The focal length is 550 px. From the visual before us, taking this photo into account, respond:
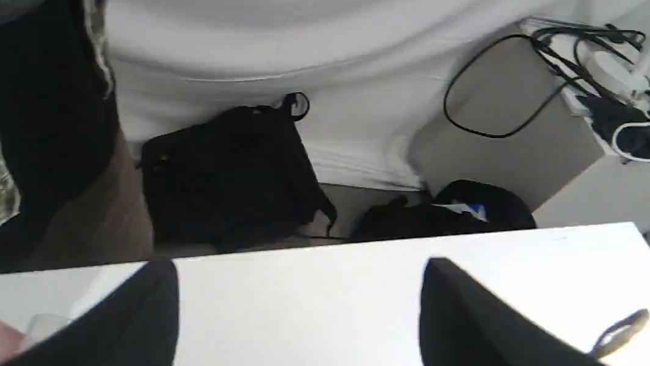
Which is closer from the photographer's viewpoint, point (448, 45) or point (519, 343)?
point (519, 343)

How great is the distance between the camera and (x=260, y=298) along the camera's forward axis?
533mm

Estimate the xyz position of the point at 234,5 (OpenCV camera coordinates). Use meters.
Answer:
(-0.165, -0.325, 1.000)

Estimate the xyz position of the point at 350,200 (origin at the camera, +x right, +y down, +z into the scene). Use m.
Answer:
(0.073, 0.051, 1.621)

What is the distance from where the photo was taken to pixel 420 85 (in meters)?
1.522

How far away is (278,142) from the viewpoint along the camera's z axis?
1400 mm

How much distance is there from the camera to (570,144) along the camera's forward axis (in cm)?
124.1

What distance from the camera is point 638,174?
1.265 meters

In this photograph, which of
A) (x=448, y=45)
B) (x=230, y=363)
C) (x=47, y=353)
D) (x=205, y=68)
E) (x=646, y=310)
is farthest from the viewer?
(x=448, y=45)

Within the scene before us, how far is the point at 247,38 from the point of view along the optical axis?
107.7 centimetres

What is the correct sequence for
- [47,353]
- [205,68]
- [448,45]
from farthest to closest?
[448,45]
[205,68]
[47,353]

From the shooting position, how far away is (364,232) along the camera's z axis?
5.001ft

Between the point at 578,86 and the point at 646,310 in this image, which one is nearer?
the point at 646,310

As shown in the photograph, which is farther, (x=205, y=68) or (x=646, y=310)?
(x=205, y=68)

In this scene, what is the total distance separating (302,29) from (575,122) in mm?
621

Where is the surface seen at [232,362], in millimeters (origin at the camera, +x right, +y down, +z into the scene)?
(-81, 157, 488)

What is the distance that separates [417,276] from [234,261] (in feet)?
0.675

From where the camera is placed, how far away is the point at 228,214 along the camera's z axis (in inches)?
49.29

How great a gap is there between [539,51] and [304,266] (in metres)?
0.976

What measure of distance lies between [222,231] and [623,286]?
0.788 meters

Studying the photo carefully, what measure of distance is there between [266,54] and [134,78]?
27.4cm

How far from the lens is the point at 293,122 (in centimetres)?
145.2

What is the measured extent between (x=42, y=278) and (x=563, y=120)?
3.665 feet
